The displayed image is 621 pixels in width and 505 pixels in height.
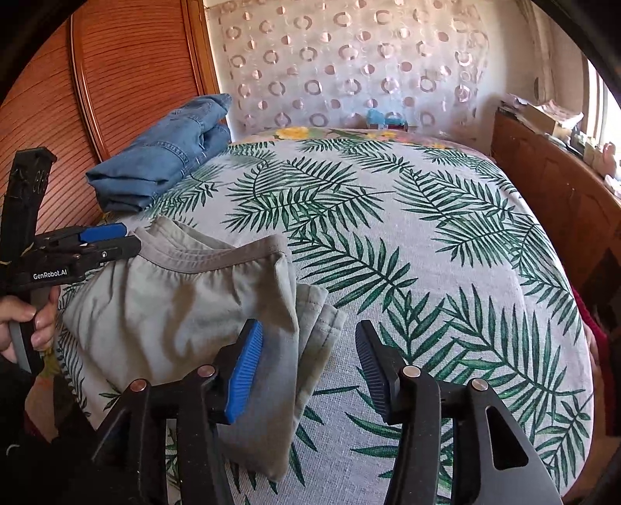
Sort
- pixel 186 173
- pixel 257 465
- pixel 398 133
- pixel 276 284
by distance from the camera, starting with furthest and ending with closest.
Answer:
pixel 398 133, pixel 186 173, pixel 276 284, pixel 257 465

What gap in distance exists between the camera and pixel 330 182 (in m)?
0.279

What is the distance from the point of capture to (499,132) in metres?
1.319

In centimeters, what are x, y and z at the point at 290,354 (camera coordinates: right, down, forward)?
(-0.9, 4.6, 12.7)

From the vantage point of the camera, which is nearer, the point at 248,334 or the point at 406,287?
the point at 248,334

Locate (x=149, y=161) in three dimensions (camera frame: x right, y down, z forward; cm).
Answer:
(-24.1, -16.1, 30.2)

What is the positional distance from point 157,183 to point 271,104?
6.535 ft

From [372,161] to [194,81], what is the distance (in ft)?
4.051

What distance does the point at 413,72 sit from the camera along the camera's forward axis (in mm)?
1342

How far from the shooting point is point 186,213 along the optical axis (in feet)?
0.924

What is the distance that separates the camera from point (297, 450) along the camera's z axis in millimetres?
103

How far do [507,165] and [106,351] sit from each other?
220.6 cm

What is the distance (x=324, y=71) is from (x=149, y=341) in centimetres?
212.9

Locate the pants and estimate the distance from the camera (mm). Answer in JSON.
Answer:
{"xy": [175, 303], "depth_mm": 163}

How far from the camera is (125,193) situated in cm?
29.0

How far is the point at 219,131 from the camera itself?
1.389 ft

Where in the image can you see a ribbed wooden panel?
(128, 78)

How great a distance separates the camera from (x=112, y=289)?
6.54 inches

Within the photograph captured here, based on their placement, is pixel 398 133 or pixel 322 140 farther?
pixel 398 133
